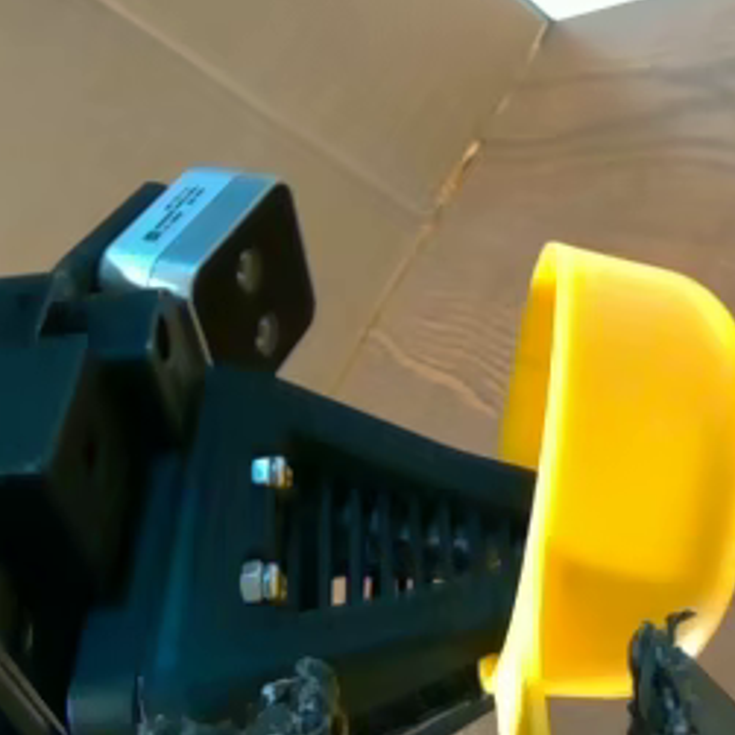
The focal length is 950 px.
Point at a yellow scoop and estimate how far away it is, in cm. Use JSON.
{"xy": [633, 411], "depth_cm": 11.5}
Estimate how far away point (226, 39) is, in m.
0.796
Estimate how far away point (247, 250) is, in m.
0.179
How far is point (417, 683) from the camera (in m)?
0.135
